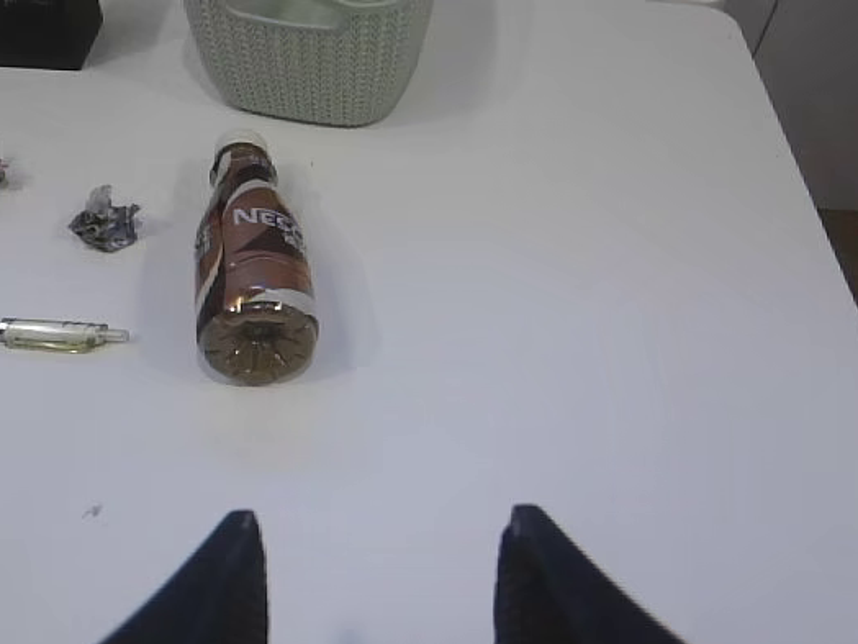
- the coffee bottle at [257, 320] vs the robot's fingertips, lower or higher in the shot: Higher.
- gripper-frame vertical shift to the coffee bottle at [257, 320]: 0.062 m down.
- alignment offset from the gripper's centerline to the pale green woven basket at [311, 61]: 0.032 m to the left; 0.037 m up.
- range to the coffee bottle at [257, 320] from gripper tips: 0.257 m.
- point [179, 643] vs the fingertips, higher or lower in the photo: Lower.
